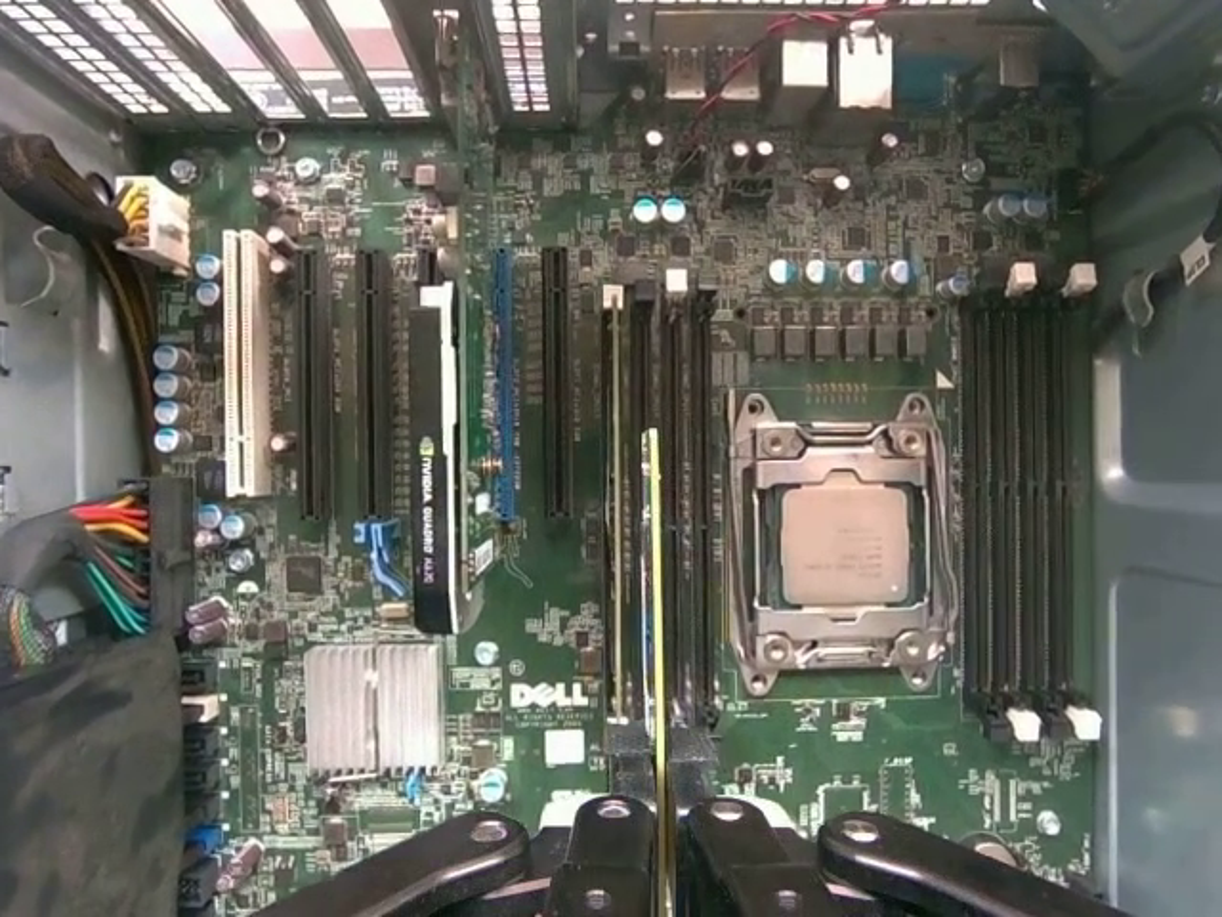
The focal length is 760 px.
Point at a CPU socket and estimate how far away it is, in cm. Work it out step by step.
Position in the image: (837, 553)
Edges: (836, 423), (845, 668)
Span in the image = √((845 - 836)² + (668 - 423)²) = 245 px
True span ≈ 8.3 cm
Depth = focal length × true span / span in the image = 760 × 8.3 / 245 = 25.7 cm
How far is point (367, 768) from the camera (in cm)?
25.0
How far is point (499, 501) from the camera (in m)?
0.245
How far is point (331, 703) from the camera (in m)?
0.246
